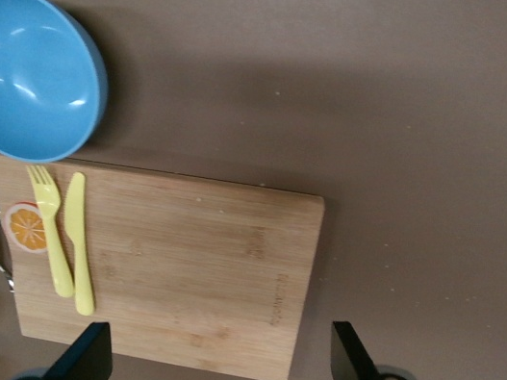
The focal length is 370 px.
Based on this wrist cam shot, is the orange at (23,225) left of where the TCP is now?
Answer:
Yes.
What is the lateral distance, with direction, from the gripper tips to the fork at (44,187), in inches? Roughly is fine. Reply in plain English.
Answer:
The lateral offset of the fork at (44,187) from the gripper fingertips is 7 in to the left.
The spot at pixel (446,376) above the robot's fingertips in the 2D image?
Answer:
No.
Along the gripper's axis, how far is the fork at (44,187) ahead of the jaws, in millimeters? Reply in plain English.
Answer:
The approach depth from the fingertips to the fork at (44,187) is about 203 mm.
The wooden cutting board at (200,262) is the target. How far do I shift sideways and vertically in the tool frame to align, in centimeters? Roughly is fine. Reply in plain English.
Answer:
The in-plane displacement from the gripper axis to the wooden cutting board at (200,262) amounts to 4 cm to the left and 3 cm down.
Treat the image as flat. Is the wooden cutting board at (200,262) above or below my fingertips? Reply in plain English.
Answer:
The wooden cutting board at (200,262) appears above the fingertips in the image.
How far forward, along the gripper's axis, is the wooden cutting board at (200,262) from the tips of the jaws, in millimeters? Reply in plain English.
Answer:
Only counting the approach direction, the wooden cutting board at (200,262) is forward of the fingertip plane by 214 mm.
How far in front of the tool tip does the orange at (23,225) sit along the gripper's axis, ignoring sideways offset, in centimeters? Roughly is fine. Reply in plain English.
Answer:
The gripper's remaining advance to be level with the orange at (23,225) is 22 cm.
